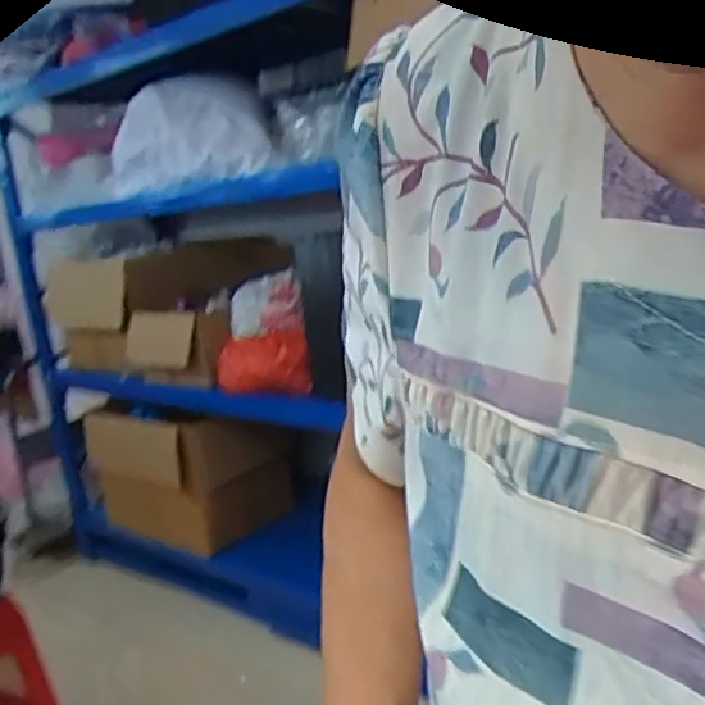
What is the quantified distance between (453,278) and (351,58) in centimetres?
111.9

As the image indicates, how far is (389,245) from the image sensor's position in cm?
27.9

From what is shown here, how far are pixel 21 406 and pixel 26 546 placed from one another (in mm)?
458

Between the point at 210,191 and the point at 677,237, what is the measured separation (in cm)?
154.7

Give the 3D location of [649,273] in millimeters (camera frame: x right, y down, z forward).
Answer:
(67, -18, 167)

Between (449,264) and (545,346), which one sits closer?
(545,346)

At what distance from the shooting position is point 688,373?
15.8cm

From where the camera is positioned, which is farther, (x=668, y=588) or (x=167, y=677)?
(x=167, y=677)

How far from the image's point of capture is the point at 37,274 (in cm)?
205.0

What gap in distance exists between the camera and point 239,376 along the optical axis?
5.515ft

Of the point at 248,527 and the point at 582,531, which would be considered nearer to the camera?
the point at 582,531

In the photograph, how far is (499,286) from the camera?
8.70 inches

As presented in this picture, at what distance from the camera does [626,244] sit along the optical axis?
6.84 inches

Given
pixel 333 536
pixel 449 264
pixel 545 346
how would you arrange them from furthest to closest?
pixel 333 536, pixel 449 264, pixel 545 346

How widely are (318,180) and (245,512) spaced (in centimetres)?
90.6

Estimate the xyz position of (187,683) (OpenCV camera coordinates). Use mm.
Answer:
(-412, 828, 1853)

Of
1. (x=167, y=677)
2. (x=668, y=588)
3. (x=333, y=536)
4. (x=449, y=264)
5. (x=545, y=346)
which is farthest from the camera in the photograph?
(x=167, y=677)

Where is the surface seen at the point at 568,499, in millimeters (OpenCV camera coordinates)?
(55, 37, 189)

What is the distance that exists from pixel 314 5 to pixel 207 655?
62.90 inches

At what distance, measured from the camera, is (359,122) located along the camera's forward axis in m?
0.27

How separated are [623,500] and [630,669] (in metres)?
0.04

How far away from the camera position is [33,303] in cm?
212.8

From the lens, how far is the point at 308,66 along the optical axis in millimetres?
1535
